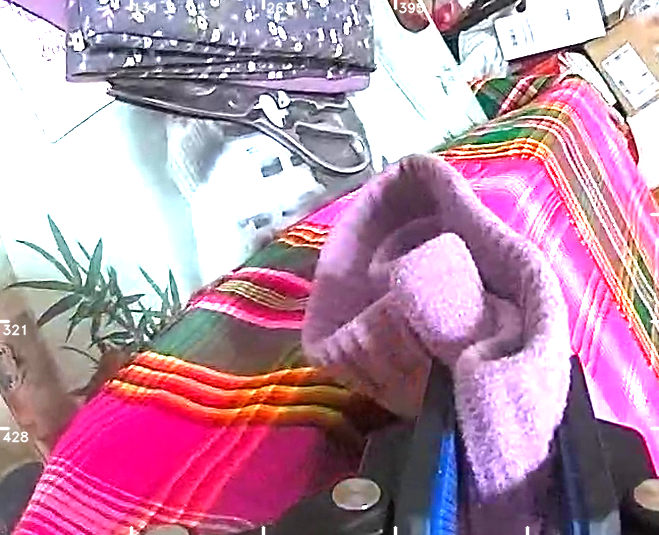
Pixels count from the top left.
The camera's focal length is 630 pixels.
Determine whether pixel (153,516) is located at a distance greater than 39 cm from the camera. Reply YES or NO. NO.
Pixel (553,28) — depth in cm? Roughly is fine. 119 cm.
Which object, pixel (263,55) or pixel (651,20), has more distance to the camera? Pixel (651,20).
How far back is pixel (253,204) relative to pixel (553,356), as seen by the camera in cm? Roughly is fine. 27 cm.
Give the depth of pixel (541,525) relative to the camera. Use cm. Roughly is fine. 10 cm.
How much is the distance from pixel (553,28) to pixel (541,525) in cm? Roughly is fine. 129 cm.
